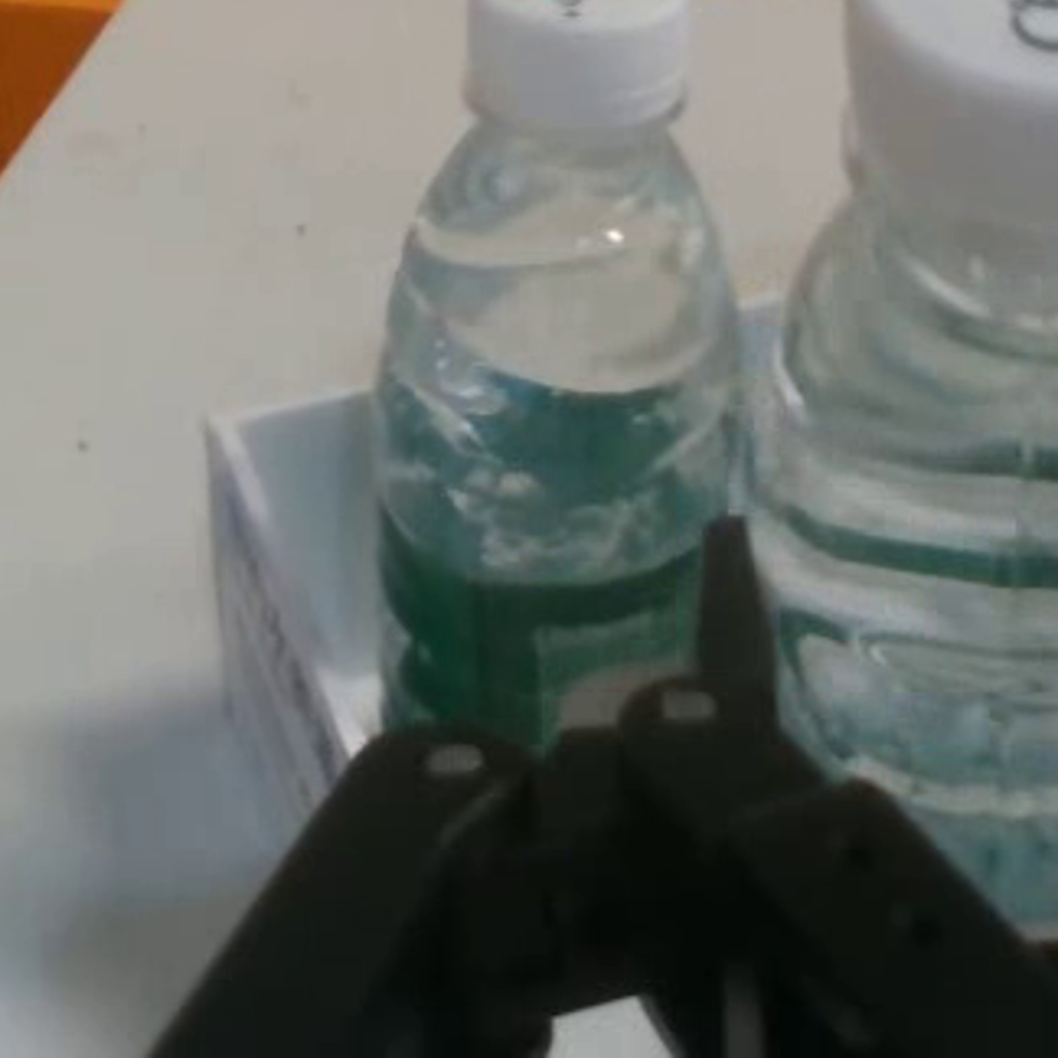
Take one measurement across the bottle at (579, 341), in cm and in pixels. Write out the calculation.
Real span ≈ 5.4 cm
Edge pixels: (386, 341), (736, 341)
Span in pixels = 736 - 386 = 350 px
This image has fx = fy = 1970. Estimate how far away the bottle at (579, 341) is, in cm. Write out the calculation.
Depth = focal length * real span / span in pixels = 1970 * 5.4 / 350 = 30.4 cm
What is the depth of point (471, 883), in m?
0.125
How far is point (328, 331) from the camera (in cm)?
51.8
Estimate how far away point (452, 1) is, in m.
0.676
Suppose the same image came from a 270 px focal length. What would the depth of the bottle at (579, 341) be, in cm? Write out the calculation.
Depth = focal length * real span / span in pixels = 270 * 5.4 / 350 = 4.2 cm
